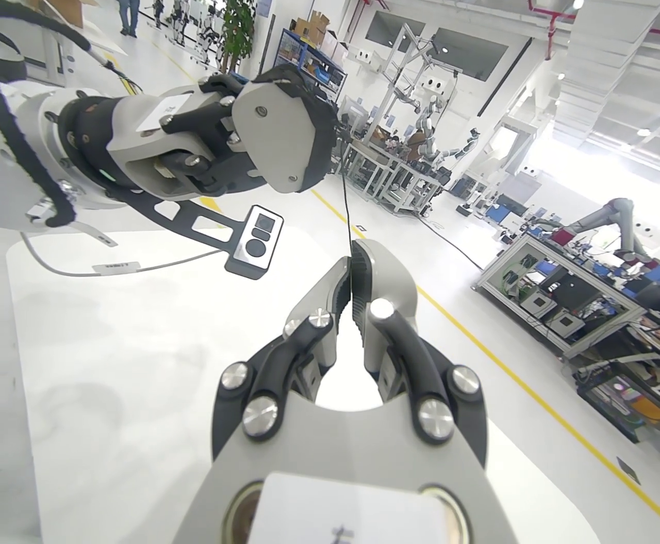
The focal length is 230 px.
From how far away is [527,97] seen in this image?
5197 mm

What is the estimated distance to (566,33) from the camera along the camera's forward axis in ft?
12.603

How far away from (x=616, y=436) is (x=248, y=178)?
10.924 ft

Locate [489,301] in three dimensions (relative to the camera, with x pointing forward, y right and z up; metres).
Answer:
(3.024, 1.847, -0.626)

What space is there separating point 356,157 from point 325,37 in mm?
2238

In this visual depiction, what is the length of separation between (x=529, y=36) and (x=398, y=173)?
12.947 ft

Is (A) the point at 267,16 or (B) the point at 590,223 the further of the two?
(A) the point at 267,16

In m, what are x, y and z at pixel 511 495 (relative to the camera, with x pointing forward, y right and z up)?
(0.416, 0.294, -0.440)

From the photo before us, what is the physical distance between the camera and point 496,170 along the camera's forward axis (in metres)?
6.079

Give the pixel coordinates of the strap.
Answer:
(347, 206)

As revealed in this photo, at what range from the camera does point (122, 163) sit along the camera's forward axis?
0.417 ft

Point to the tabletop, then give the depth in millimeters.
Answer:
(129, 335), 334 millimeters

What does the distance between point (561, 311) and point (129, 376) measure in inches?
140.00

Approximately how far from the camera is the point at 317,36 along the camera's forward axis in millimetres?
4116

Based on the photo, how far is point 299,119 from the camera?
0.119 m

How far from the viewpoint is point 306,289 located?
0.592 m

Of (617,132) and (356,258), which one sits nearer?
(356,258)

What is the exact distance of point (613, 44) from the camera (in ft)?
10.166

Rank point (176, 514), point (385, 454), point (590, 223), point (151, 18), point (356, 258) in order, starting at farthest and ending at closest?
point (151, 18)
point (590, 223)
point (176, 514)
point (356, 258)
point (385, 454)
